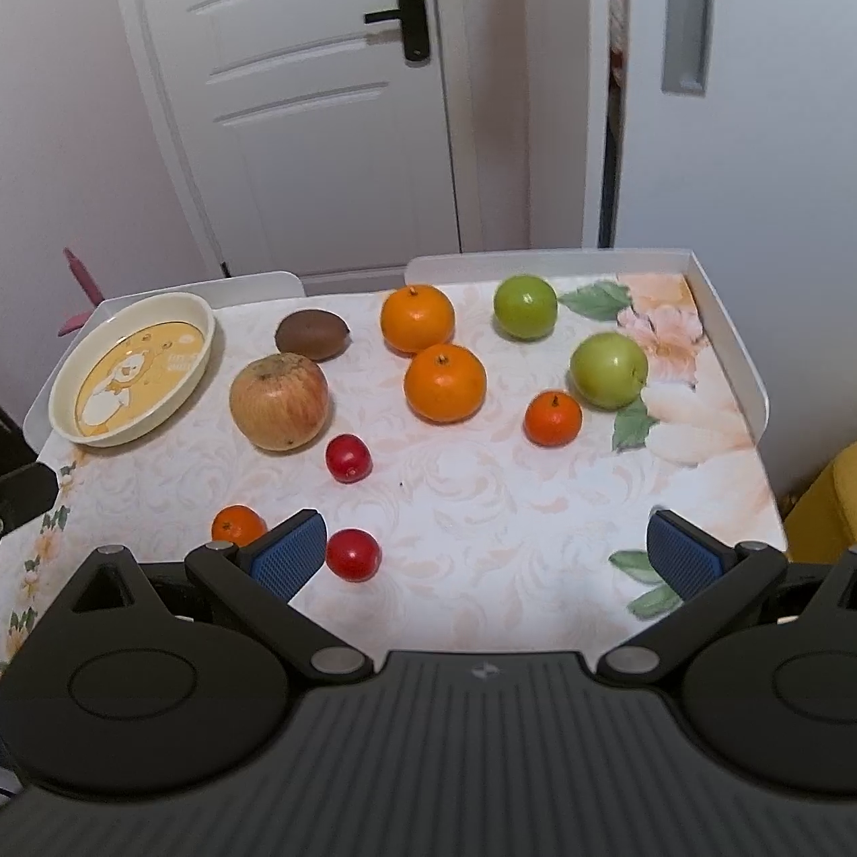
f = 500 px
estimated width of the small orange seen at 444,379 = 5.7 cm.
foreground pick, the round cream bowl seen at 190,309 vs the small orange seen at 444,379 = The small orange.
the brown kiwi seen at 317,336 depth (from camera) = 39.5 cm.
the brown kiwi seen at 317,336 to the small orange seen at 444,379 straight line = 13.0 cm.
